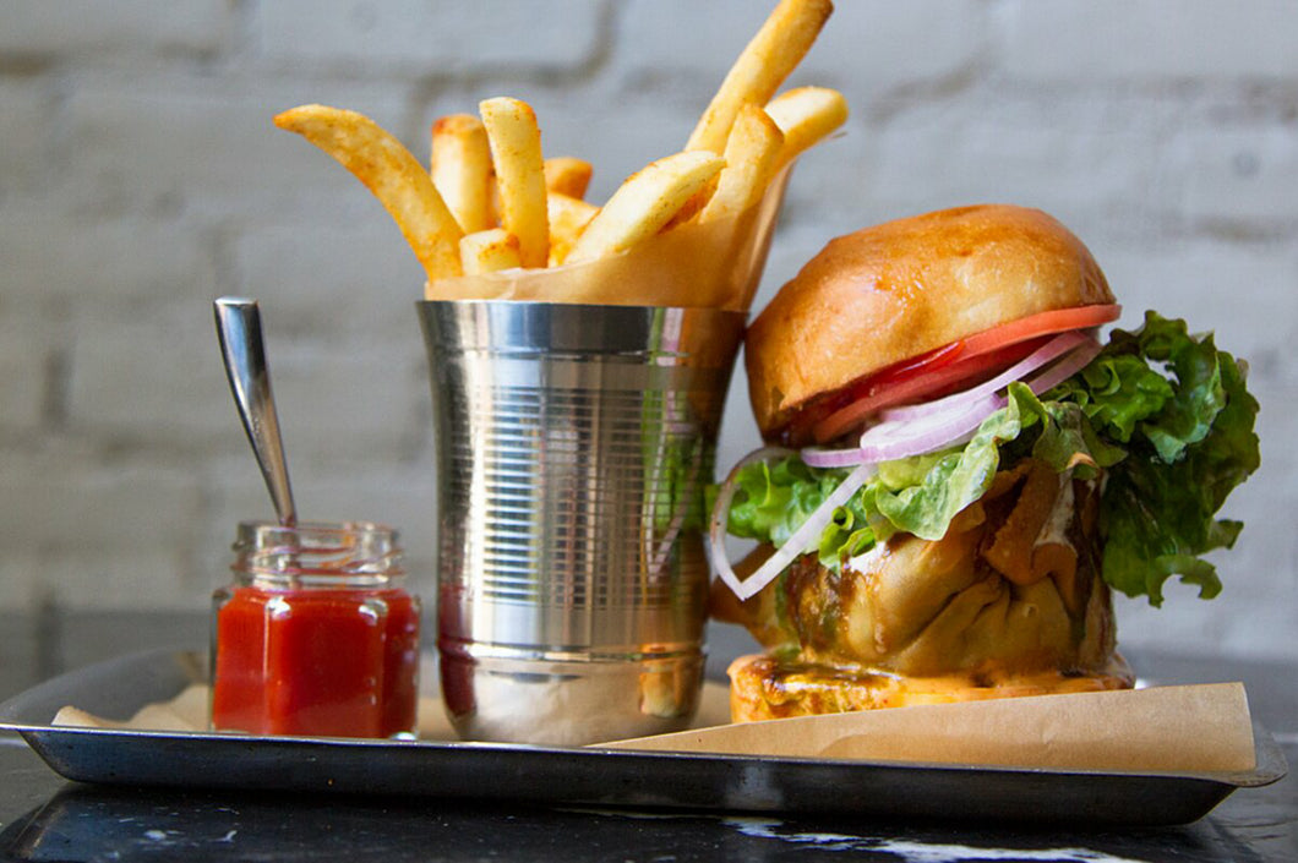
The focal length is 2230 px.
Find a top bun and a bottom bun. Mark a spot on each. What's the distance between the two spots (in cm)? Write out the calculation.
Top bun: at (910, 299), depth ≈ 55.6 cm
Bottom bun: at (883, 689), depth ≈ 55.4 cm
Gap in the image plane ≈ 9.7 cm
Depth gap = 55.6 - 55.4 = 0.2 cm
Straight-line distance = sqrt(gap in the image plane^2 + depth gap^2) = sqrt(9.7^2 + 0.2^2) = 9.7 cm
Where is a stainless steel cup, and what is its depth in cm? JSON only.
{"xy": [574, 512], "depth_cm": 57.5}
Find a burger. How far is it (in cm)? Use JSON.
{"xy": [967, 470], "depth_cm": 52.8}
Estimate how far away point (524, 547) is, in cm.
57.7
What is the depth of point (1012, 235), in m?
0.559
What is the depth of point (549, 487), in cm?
57.5
